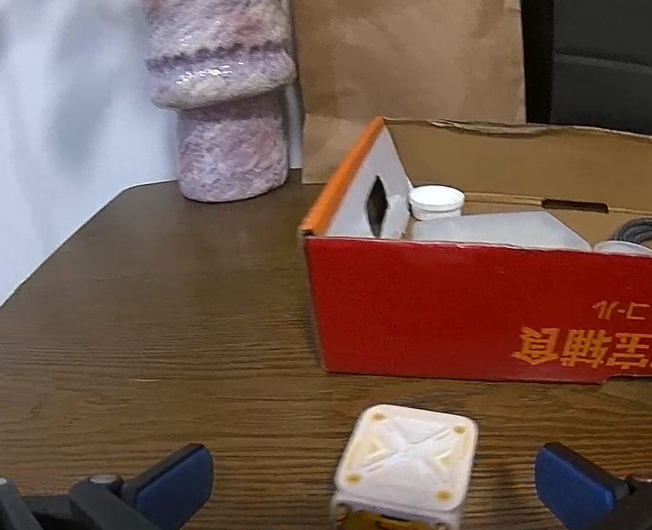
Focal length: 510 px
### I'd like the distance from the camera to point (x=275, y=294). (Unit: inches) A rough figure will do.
12in

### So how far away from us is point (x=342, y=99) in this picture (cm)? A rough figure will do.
46cm

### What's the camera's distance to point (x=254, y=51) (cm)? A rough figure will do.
40cm

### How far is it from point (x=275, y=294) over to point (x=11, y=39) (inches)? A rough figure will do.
21in

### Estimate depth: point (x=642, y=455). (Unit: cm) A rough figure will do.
17cm

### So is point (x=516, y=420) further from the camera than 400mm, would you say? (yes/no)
no

